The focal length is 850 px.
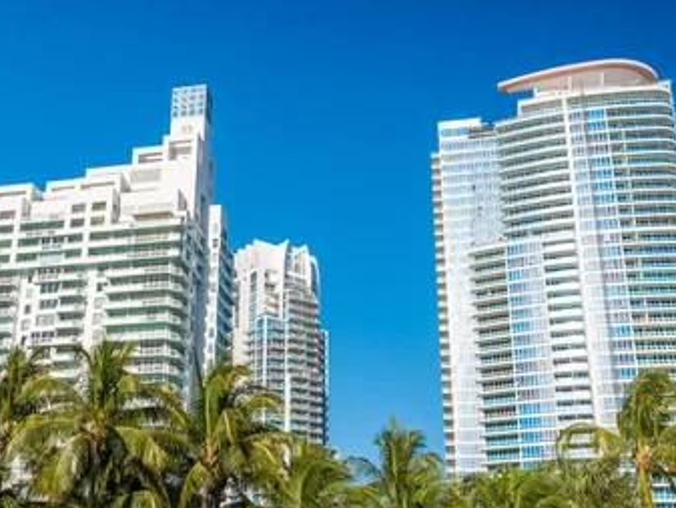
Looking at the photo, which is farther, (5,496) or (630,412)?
(630,412)

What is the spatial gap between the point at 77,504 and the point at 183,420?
19.0 ft

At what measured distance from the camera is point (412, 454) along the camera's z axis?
4102cm

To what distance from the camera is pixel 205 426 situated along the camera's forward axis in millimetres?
34848

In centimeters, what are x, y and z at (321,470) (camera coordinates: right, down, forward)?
(-52, 700, 2713)

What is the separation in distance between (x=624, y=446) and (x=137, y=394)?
20.1 metres

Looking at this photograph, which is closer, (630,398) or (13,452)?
(13,452)

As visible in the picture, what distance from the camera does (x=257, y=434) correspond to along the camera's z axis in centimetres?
3592

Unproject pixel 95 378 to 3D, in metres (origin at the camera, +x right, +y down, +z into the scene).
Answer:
(-9.46, 4.86, 32.24)

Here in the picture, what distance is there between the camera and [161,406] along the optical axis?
114 ft

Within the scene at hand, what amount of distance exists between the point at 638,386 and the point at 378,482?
1248 centimetres

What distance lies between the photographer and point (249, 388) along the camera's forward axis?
3703 cm

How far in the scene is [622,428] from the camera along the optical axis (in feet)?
121

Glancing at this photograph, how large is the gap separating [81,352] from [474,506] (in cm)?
1827

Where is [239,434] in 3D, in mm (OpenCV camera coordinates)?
(-4128, 7598, 35115)

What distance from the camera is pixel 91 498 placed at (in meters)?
31.1

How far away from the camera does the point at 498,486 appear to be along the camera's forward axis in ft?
116

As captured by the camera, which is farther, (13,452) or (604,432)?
(604,432)

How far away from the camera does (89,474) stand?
33.2 meters

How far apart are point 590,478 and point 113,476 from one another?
65.6ft

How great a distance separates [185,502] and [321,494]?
8862 mm
